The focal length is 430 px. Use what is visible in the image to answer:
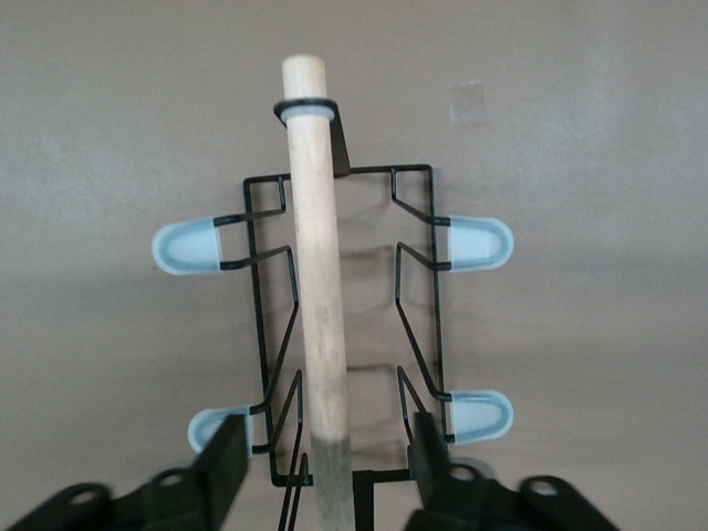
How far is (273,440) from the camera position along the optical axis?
0.318m

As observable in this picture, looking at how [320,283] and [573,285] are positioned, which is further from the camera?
[573,285]

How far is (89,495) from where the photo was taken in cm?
10.4

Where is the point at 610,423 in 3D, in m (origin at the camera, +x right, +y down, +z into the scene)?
(0.188, 0.114, 0.317)

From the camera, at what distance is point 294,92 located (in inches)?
4.99

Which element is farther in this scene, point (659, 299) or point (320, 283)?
point (659, 299)

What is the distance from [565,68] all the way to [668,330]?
0.201 m

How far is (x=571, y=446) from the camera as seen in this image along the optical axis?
31.9 centimetres

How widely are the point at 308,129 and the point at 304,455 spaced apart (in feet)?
0.880

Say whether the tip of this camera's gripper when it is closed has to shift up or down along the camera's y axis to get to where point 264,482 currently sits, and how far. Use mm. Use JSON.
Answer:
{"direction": "down", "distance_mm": 101}

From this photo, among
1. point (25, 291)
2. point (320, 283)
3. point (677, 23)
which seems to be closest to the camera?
point (320, 283)

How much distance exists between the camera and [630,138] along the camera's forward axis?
29.6cm

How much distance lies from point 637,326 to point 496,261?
217 millimetres

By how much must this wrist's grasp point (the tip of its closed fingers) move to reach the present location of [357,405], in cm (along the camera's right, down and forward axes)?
(1.1, 3.9, 15.5)

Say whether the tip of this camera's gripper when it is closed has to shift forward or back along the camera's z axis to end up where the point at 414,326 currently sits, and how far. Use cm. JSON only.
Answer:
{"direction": "forward", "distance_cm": 14.8}

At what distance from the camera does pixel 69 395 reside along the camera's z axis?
1.062ft

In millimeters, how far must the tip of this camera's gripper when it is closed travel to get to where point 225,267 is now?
76

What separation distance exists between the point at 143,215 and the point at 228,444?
0.226 meters

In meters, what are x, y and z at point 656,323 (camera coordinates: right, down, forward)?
(0.217, 0.039, 0.309)

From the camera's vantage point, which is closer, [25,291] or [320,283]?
[320,283]

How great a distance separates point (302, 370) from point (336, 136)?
20.0 cm

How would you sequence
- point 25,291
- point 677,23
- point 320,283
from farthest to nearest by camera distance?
point 25,291 > point 677,23 > point 320,283

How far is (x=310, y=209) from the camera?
132mm

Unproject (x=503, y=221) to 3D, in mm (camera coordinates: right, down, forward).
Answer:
(104, -34, 303)

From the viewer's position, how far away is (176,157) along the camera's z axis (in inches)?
11.96

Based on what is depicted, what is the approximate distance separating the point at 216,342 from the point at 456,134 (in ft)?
0.751

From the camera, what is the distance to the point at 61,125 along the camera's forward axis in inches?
11.93
